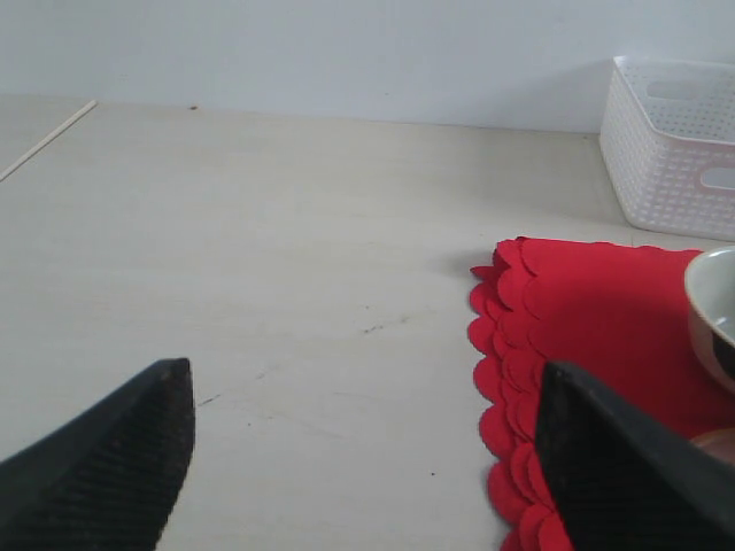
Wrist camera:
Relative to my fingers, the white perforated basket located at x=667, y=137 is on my right.
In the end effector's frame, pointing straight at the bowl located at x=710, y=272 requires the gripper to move down.
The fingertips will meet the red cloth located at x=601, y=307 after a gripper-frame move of 14.3 cm right, 8.4 cm down and 21.5 cm forward.
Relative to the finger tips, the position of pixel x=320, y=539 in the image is lower.
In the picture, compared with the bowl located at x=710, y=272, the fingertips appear lower.
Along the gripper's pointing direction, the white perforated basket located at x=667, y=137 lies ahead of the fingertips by 30.3 cm.
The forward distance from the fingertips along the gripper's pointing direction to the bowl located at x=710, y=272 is 20.0 cm.
